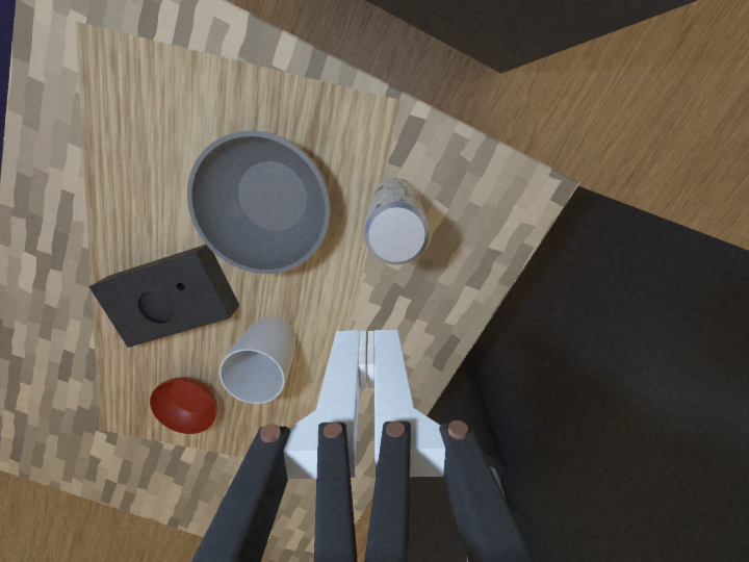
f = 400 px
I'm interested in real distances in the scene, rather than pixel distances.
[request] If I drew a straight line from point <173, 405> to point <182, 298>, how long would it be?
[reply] 18.7 cm
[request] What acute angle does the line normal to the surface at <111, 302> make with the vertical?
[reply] 0 degrees
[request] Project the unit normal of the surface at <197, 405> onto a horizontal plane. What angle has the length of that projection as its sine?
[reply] 0 degrees
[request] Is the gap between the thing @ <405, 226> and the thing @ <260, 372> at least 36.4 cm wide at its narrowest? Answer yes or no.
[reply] No
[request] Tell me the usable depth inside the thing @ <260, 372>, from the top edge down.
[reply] 8.3 cm
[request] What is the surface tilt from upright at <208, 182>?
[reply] 24 degrees
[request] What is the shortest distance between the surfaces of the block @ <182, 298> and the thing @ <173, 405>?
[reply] 6.0 cm
